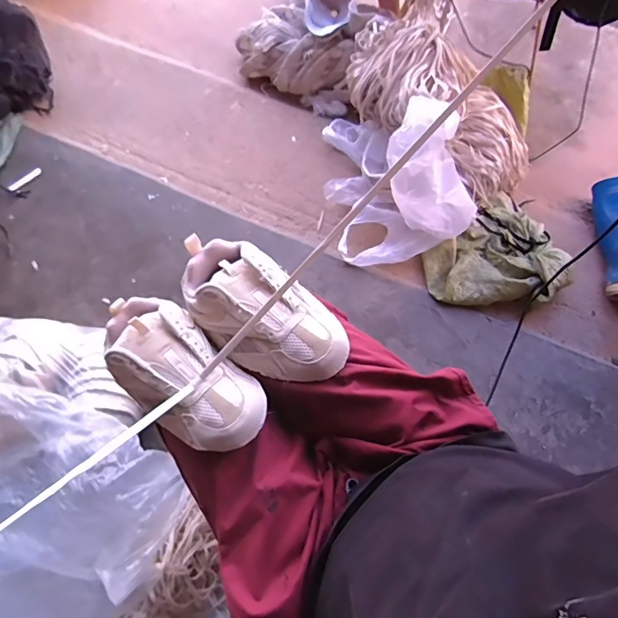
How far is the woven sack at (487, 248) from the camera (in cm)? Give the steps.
Edge pixels: (441, 302), (538, 221)
True size ≈ 30.4 cm
Size in pixels = √((538 − 441)² + (302 − 221)²) = 126 px
Focal length ≈ 430 px
Depth = focal length × true size / size in pixels = 430 × 30.4 / 126 = 103.7 cm
